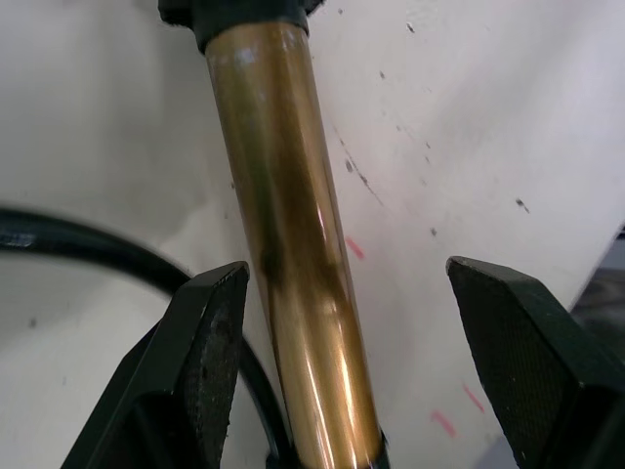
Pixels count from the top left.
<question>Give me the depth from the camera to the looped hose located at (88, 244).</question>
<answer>~9.1 centimeters.</answer>
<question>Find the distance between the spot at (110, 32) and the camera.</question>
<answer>~10.3 centimeters.</answer>
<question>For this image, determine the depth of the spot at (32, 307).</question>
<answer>~9.8 centimeters.</answer>
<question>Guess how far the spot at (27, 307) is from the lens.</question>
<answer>~9.7 centimeters.</answer>
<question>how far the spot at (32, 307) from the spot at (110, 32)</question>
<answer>~7.5 centimeters.</answer>
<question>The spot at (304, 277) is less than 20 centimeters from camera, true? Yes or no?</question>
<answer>Yes.</answer>
